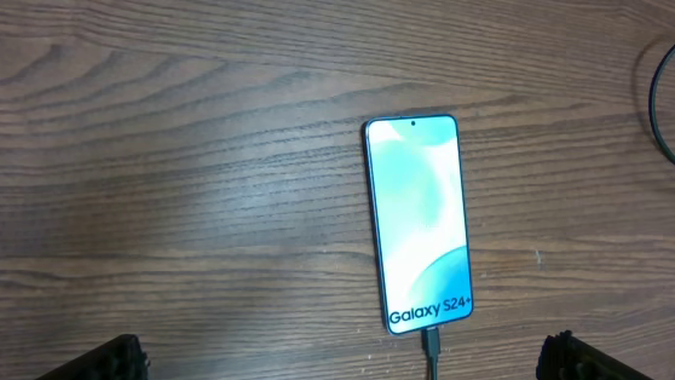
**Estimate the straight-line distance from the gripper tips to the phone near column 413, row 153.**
Close to 21.1 cm.

